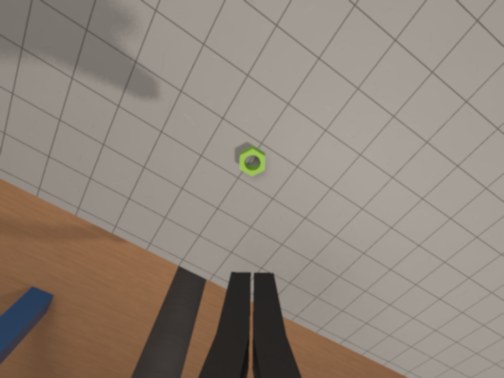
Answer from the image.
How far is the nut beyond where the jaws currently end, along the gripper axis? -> 0.178 m
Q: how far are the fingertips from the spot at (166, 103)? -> 0.212 m
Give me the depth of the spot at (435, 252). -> 0.312 m
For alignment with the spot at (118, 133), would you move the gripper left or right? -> left
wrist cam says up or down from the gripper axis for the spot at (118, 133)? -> up
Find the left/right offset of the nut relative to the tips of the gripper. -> left by 0.006 m
